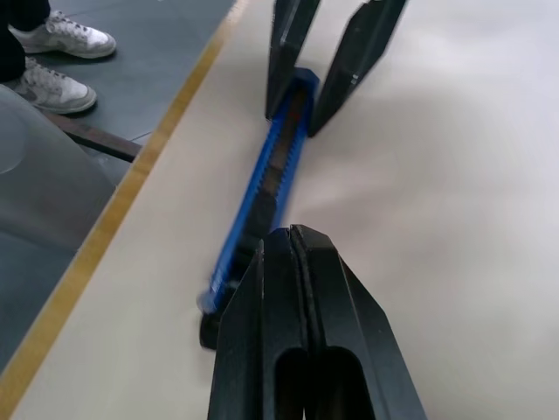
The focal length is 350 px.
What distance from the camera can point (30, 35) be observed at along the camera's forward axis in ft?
2.874

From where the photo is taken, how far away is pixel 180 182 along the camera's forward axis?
0.125m

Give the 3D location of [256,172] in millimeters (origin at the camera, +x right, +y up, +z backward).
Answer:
(-6, 13, -119)

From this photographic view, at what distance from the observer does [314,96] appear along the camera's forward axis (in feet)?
0.454

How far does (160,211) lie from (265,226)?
4.0cm

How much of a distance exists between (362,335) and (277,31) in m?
0.103

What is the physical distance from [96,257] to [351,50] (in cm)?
11.0

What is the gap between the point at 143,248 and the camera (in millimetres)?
113

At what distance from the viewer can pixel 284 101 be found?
0.441 feet

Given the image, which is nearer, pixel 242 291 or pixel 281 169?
pixel 242 291

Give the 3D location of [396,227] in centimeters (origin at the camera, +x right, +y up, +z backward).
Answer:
(4.3, -0.6, -12.1)

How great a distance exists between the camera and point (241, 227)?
10.4cm

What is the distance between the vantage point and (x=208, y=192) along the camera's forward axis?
12.5 centimetres

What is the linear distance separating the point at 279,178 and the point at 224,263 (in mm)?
37

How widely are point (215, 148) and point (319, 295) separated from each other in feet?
0.281

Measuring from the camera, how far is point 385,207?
0.125 m

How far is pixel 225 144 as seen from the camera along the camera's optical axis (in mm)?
134

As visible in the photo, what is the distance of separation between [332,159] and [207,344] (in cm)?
7.9

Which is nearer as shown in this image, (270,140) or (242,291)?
(242,291)

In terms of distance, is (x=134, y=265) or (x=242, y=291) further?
(x=134, y=265)

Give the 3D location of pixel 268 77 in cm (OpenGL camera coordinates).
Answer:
(-0.2, 4.9, -12.6)
